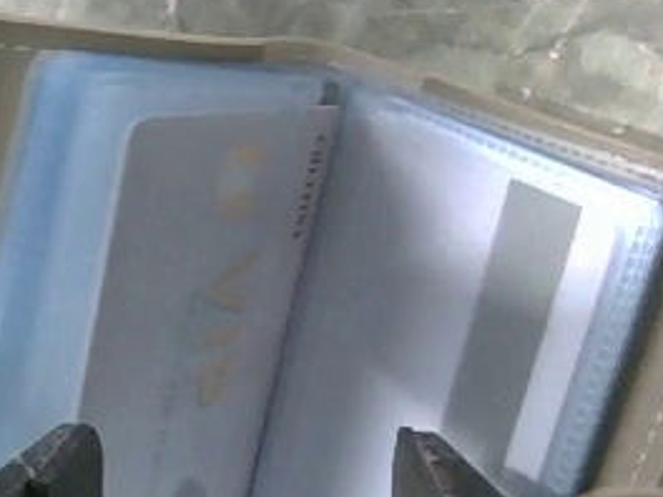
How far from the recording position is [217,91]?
15.4 cm

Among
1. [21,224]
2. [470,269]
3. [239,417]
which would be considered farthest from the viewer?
[239,417]

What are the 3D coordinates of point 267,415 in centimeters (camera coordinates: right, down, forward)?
(-1.2, 3.0, 19.3)

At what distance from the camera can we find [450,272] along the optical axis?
0.162m

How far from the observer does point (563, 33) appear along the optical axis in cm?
15.7

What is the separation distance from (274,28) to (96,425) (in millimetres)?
81

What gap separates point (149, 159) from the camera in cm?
14.5

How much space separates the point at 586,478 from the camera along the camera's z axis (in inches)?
5.83

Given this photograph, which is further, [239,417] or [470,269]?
[239,417]

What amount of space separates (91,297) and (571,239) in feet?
0.213

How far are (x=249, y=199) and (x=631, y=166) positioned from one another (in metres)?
0.055

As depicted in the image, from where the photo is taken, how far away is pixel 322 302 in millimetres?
181

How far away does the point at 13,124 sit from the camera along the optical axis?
0.446 ft

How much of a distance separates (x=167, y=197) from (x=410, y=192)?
0.125 feet

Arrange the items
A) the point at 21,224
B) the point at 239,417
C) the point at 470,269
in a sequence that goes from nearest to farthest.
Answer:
1. the point at 21,224
2. the point at 470,269
3. the point at 239,417

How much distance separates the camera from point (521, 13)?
0.530 ft

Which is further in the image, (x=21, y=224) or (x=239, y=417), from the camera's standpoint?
(x=239, y=417)

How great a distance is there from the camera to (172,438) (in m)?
0.172

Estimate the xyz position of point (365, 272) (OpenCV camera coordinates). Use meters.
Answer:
(0.005, 0.004, 0.174)

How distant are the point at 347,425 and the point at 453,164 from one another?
4.8 cm

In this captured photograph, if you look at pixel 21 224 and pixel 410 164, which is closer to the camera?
pixel 21 224

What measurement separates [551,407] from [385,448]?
34 millimetres

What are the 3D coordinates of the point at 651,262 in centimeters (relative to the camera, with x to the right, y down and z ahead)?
(4.0, 0.2, 14.0)
